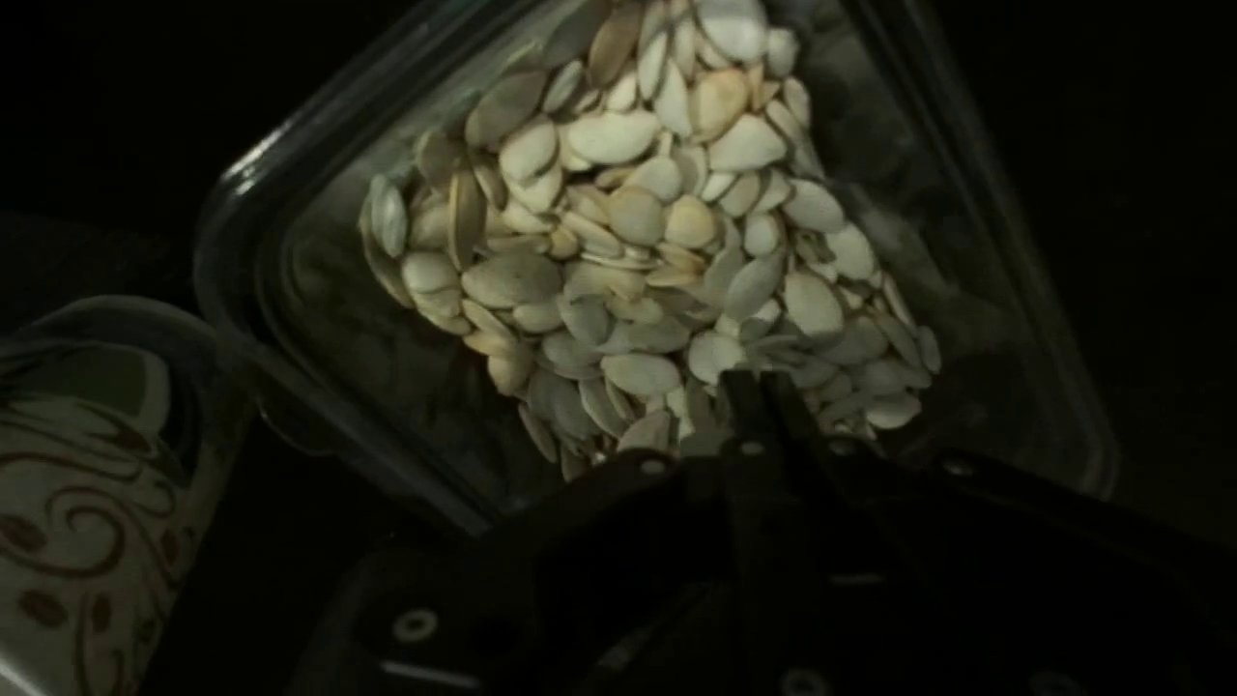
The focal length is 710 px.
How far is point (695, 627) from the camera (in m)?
0.088
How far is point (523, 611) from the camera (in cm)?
9.0
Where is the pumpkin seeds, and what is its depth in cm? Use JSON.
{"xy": [656, 242], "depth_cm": 17.1}
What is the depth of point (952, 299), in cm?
16.0
